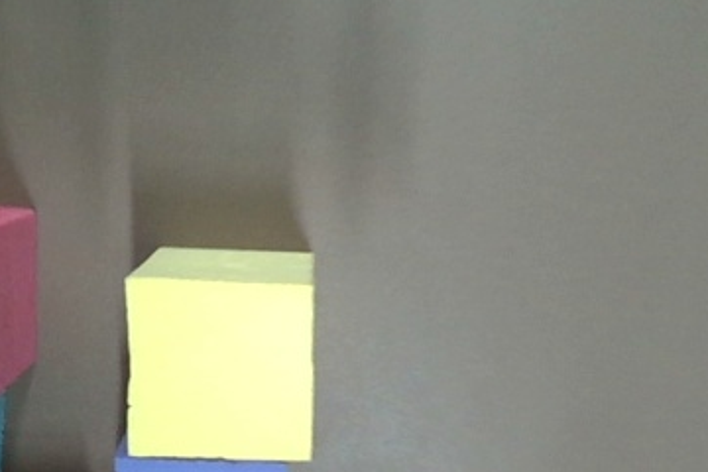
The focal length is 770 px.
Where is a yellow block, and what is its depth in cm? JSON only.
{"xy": [219, 319], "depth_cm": 22.9}
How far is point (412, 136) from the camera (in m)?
0.291
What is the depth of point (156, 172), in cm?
28.6
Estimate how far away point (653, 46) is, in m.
0.290
